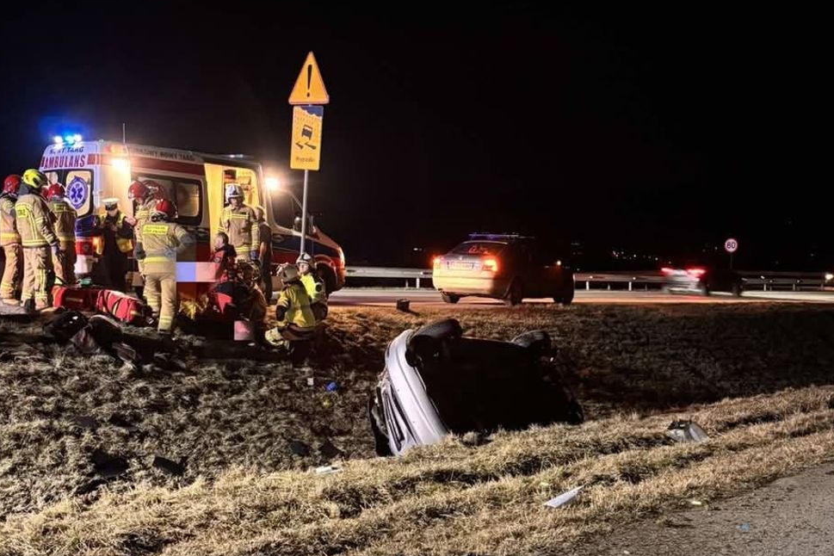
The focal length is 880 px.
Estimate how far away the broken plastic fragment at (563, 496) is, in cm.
573.8
